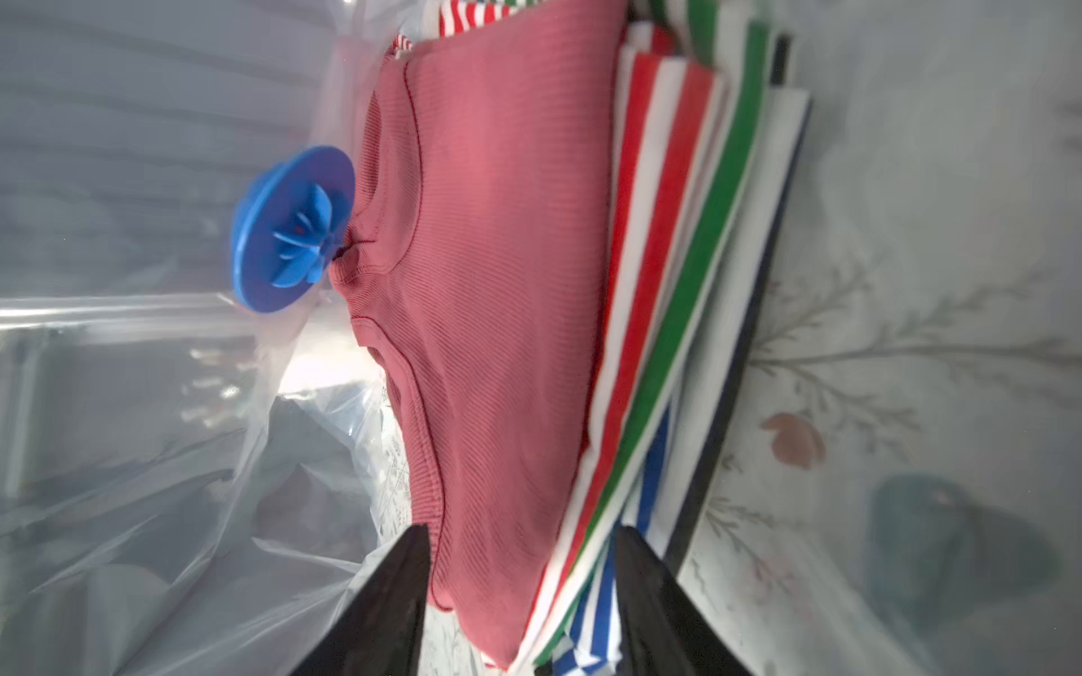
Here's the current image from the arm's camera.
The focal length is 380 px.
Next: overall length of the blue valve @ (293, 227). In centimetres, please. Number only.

4.7

